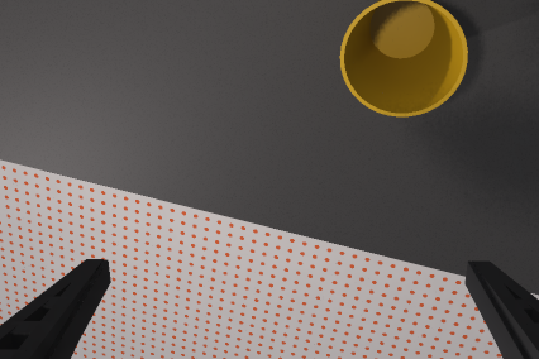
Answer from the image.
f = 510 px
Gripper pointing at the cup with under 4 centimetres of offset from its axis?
no
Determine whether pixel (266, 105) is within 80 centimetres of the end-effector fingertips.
yes
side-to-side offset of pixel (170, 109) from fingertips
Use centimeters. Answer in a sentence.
Seen from the wrist camera, pixel (170, 109) is offset from the fingertips by 12.5 centimetres to the left.
